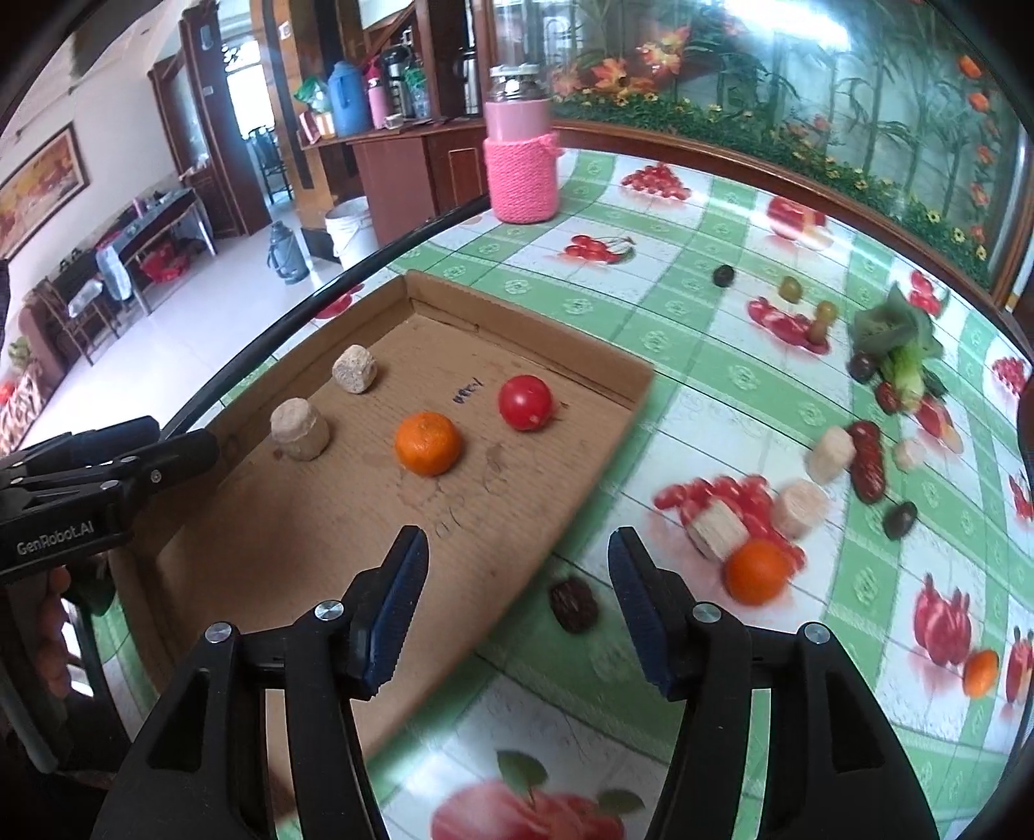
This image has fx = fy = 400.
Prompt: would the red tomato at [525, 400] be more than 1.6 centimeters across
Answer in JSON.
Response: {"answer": true}

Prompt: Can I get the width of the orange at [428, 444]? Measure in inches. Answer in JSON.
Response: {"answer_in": 1.3}

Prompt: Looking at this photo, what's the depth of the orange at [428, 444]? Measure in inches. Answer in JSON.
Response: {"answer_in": 7.5}

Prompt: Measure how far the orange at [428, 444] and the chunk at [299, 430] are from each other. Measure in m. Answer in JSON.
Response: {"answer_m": 0.079}

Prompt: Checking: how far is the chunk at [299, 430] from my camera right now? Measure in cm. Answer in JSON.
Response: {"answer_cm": 19.9}

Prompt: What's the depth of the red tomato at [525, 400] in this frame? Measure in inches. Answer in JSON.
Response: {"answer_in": 8.0}

